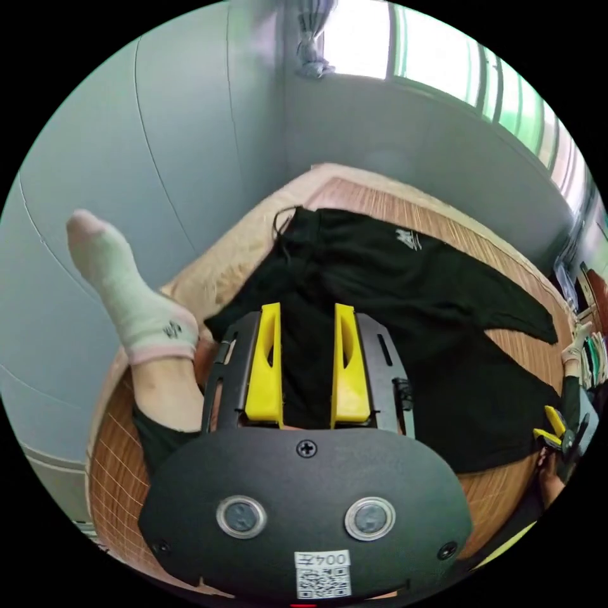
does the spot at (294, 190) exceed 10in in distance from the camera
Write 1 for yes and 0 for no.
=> 1
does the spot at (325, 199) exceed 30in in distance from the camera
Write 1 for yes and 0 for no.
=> 0
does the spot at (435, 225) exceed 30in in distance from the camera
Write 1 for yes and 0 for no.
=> 0
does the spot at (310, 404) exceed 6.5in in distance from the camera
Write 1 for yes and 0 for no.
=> 1
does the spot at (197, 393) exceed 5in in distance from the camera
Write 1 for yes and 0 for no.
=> 1
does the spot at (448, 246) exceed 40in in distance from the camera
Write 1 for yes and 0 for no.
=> 0
